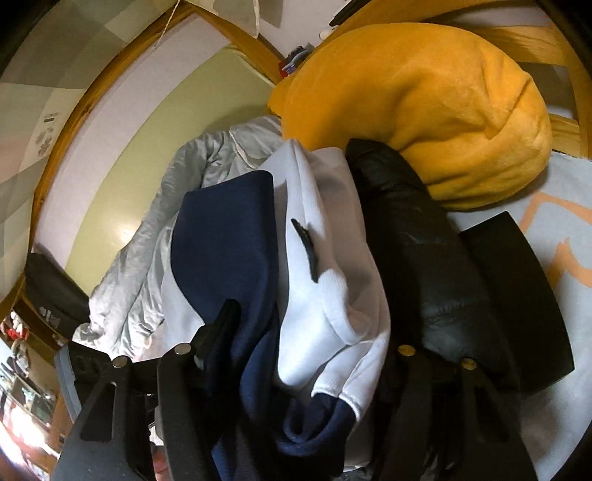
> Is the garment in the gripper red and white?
No, it's navy and white.
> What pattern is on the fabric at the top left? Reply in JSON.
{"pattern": "checked"}
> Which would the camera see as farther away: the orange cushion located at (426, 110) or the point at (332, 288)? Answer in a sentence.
Looking at the orange cushion located at (426, 110) and the point at (332, 288), the one further back is the orange cushion located at (426, 110).
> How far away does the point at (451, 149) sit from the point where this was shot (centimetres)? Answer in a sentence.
From the viewpoint of this photo, the point at (451, 149) is 11.5 centimetres away.
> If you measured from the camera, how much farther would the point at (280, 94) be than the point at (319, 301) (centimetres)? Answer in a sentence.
How much farther the point at (280, 94) is than the point at (319, 301) from the camera: 38.5 centimetres.
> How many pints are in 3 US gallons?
There are 24 US pints in 3 US gallons.
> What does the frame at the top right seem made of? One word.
Wood
